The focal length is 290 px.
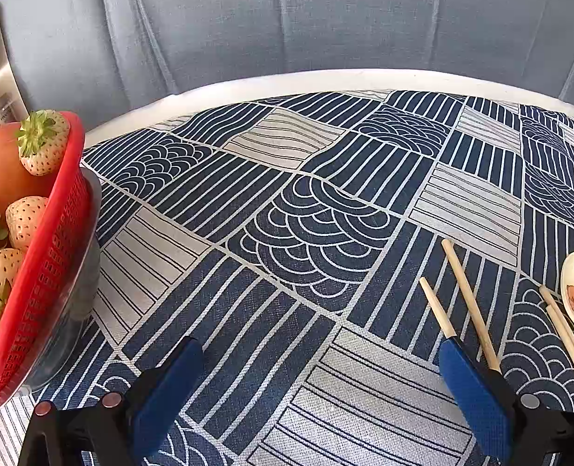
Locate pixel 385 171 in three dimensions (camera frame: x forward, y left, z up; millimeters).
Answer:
(183, -66, 43)

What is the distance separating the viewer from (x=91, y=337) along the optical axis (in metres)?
0.12

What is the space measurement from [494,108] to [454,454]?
1.222ft

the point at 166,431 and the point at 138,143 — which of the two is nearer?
the point at 166,431

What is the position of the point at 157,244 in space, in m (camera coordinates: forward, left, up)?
(0.157, 0.077, -0.005)

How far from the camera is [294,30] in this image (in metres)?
0.28

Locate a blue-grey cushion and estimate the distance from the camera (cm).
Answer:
[320, 16], 26.6 cm

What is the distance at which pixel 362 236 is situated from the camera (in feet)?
0.48

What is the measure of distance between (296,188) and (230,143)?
0.08 meters

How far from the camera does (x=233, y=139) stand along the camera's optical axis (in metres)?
0.23

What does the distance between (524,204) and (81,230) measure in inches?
10.55

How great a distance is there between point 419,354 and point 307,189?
0.11 metres

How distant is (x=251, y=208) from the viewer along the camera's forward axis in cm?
16.9

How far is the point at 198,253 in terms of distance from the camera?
0.490 ft

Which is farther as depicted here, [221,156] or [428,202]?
[221,156]

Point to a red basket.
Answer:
[41, 273]

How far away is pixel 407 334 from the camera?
0.11 metres

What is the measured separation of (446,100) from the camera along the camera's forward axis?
0.26m

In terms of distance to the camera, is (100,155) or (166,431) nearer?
(166,431)
